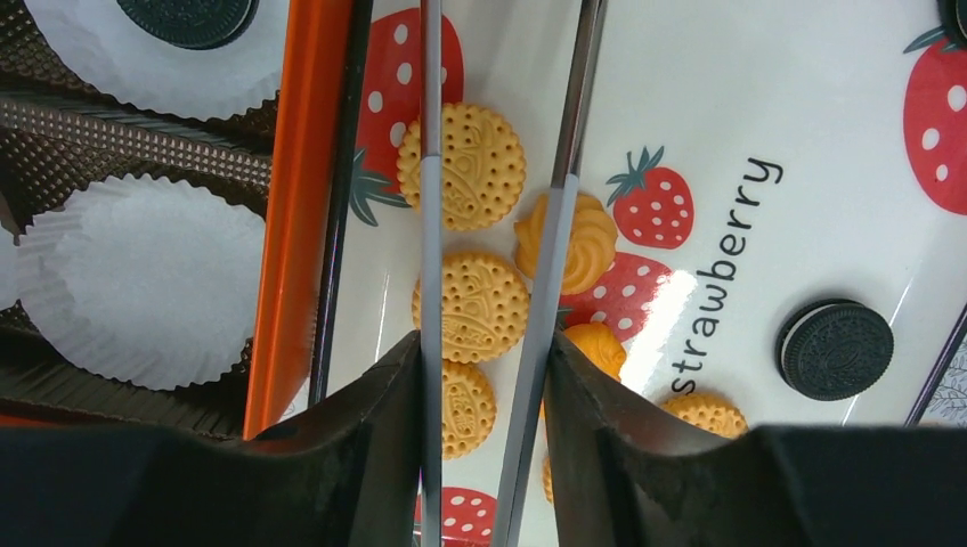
**The gripper's maximum opening is 0.8 inches. Is the black cookie at pixel [834, 342] narrow enough to go between the fingers?**
No.

**Does the strawberry tray at pixel [773, 173] need to be pushed right or left to be horizontally centred in the photo?**
Left.

**If the strawberry tray at pixel [773, 173] had to go to where the black cookie at pixel [834, 342] is, what would the move be in the camera's left/right, up/down and forward/back directions?**
1.3 inches to the right; 2.7 inches down; 0.5 inches forward.

